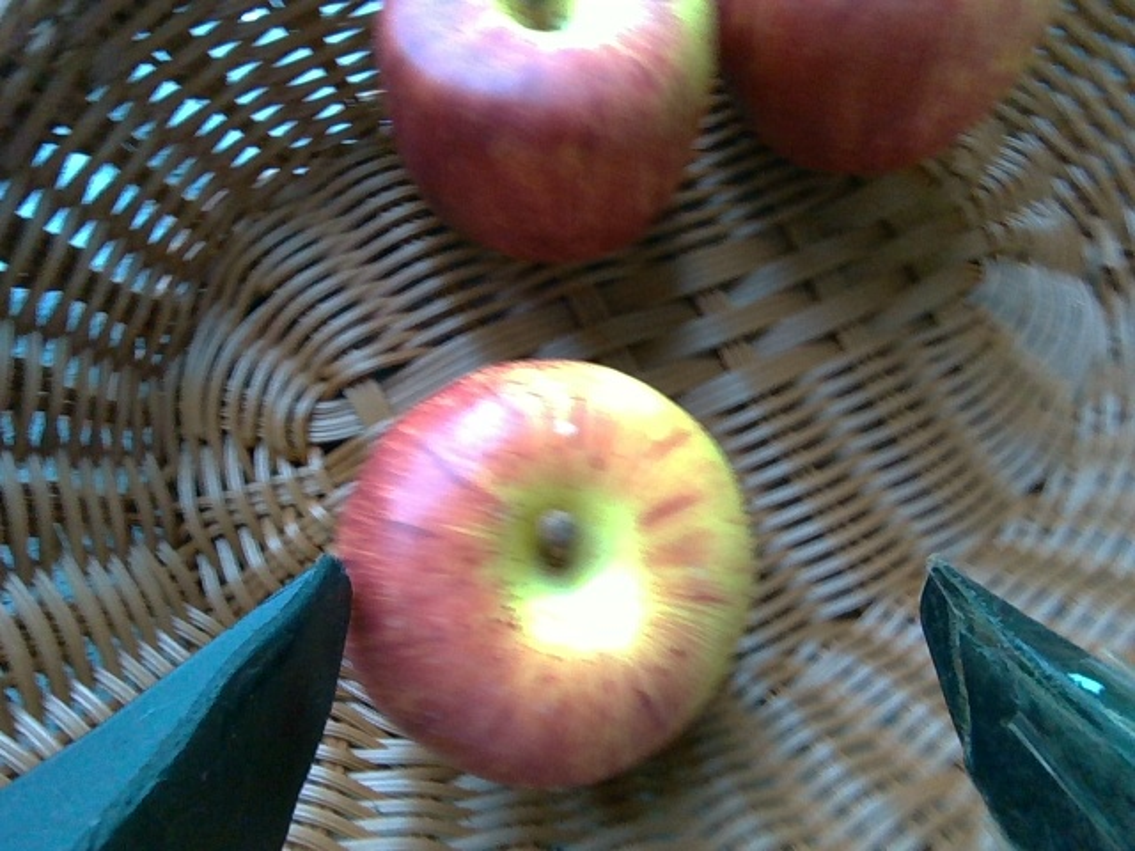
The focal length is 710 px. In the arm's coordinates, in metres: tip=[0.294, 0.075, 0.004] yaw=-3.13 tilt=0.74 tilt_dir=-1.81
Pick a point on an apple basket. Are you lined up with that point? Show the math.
Apple basket: at (234, 288)
Spot straight below the gripper: (618, 581)
Error right in the picture ≈ -0.075 m
Error up in the picture ≈ 0.069 m
Picture right, in the arm's axes = (cos(yaw), sin(yaw)) = (cos(-3.13), sin(-3.13)) = (-1.000, -0.012)
Picture up, in the arm's axes = (-sin(yaw), cos(yaw)) = (0.012, -1.000)
Move = error right × picture right + error up × picture up = -0.075 × (-1.000, -0.012) + 0.069 × (0.012, -1.000) = (0.076, -0.068) m
New position = tip + move = (0.294, 0.075) + (0.076, -0.068) = (0.370, 0.007) m
Distance to move = √(0.076² + (-0.068)²) = 0.102 m
Lined up (within 0.02 m)? 0.102 ≥ 0.02, so no
